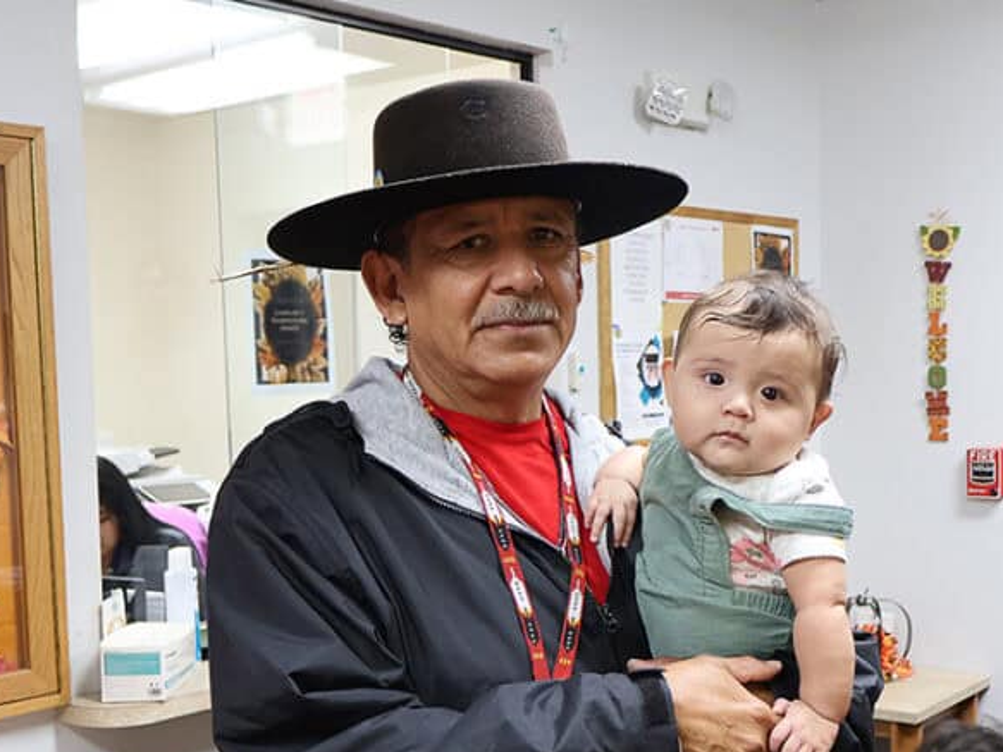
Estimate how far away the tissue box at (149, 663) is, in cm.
250.8
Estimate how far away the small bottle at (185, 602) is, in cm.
271.5
